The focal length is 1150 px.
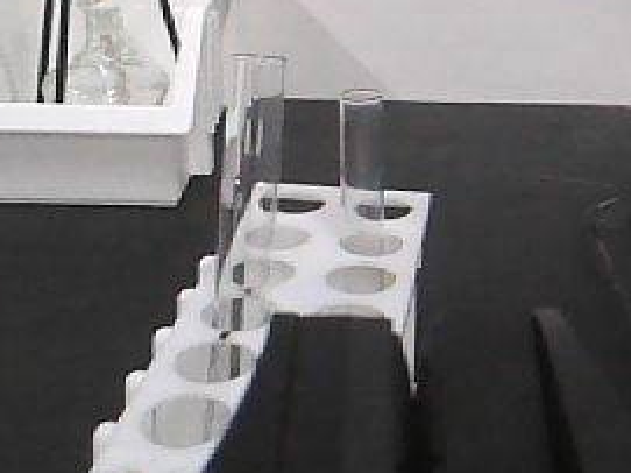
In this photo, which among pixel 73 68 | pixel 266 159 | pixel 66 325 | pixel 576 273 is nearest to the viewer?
pixel 266 159

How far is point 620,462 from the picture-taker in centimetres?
9.0

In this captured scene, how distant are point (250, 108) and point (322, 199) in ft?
0.35

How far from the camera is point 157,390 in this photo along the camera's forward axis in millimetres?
328

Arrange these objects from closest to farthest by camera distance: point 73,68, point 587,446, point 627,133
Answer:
point 587,446 → point 73,68 → point 627,133

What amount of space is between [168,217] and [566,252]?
0.23 m

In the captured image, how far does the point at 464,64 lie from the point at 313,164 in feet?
0.59

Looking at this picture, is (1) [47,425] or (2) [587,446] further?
(1) [47,425]

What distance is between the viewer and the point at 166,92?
30.06 inches

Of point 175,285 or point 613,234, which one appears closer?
point 175,285

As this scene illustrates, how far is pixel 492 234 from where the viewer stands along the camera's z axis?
0.65m

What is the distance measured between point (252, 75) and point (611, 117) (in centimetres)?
54.1

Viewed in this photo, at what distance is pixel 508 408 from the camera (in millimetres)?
102

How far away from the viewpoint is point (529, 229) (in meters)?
0.66

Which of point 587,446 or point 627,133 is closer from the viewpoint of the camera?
point 587,446

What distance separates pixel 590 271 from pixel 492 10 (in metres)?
0.30

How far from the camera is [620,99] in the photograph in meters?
0.86

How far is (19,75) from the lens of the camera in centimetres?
79.4

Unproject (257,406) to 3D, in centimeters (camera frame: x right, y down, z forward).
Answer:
(-0.5, 1.4, 10.1)

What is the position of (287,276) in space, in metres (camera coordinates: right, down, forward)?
(-0.009, 0.013, 0.388)

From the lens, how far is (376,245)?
0.41 metres

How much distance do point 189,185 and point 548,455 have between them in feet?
2.06

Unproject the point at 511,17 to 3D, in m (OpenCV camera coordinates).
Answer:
(0.146, -0.163, 0.842)
